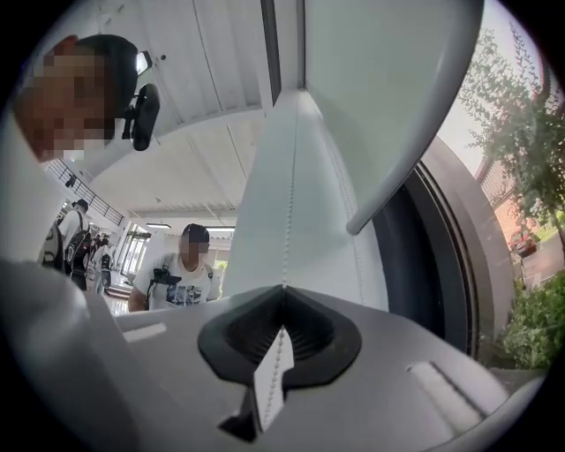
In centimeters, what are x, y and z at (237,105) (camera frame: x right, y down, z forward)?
(-48.3, -125.0, 108.3)

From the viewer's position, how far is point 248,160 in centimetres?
170.7

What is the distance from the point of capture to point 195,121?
113.7 centimetres

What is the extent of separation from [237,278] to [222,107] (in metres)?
1.739

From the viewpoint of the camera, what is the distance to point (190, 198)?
2.461 metres

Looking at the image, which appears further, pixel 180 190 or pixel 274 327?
pixel 180 190

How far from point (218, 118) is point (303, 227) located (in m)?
1.602

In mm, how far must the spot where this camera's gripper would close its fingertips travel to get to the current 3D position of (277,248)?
67

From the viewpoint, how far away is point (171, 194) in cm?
236.4

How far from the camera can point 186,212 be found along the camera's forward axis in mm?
2836

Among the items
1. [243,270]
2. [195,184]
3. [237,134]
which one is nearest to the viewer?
[243,270]

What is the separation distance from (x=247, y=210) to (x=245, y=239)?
0.155 feet

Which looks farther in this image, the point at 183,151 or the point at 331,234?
the point at 183,151

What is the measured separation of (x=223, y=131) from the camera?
134.9cm

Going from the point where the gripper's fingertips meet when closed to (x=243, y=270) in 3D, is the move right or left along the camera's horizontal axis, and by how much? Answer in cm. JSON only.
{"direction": "left", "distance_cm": 4.6}

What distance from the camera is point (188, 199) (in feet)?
8.132

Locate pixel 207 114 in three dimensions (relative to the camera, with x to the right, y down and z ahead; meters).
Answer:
(-0.874, -1.266, 1.147)

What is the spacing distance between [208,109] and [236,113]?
1.354ft

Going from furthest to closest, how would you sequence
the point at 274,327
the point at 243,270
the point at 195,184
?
the point at 195,184
the point at 243,270
the point at 274,327

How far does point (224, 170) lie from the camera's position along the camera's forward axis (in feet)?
6.157

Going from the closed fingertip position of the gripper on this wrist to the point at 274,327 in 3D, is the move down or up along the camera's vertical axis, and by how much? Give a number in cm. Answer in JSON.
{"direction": "down", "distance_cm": 2.8}

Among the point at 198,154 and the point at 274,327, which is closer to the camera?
the point at 274,327

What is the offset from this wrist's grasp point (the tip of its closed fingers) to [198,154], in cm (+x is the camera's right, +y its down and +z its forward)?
(-123.6, -107.3, 150.0)

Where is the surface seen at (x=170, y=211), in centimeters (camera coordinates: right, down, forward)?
(-298.2, -34.0, 288.9)

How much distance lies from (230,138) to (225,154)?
0.279m

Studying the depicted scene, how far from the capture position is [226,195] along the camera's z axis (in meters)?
2.368

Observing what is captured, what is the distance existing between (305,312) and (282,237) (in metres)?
0.106
